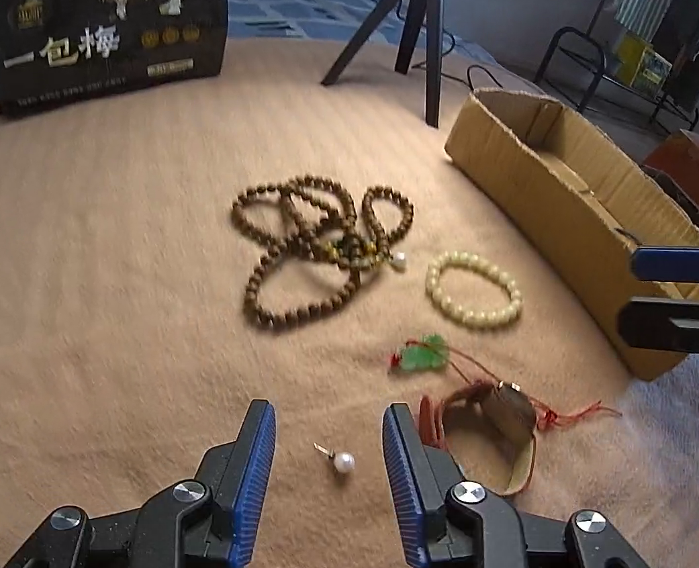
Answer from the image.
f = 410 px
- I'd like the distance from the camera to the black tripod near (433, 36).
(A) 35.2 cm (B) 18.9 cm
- (A)
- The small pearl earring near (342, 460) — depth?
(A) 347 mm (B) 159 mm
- (B)
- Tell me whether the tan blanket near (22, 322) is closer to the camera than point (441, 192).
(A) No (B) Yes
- (B)
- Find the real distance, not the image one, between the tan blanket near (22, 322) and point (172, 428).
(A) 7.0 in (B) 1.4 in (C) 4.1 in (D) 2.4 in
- (C)
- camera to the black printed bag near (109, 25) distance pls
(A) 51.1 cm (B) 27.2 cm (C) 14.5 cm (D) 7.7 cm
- (B)
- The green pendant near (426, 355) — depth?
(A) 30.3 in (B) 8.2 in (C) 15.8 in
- (B)
